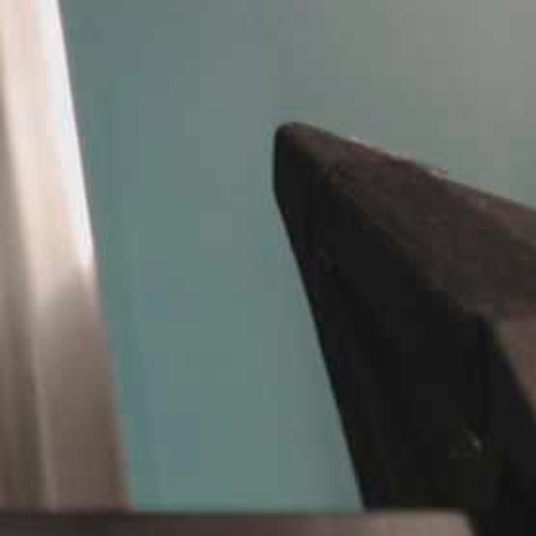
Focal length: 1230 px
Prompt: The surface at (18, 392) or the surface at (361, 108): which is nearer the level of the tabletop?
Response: the surface at (361, 108)

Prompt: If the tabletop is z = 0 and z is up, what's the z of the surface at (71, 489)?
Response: 31 millimetres

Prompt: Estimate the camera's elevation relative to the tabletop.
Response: 206 millimetres

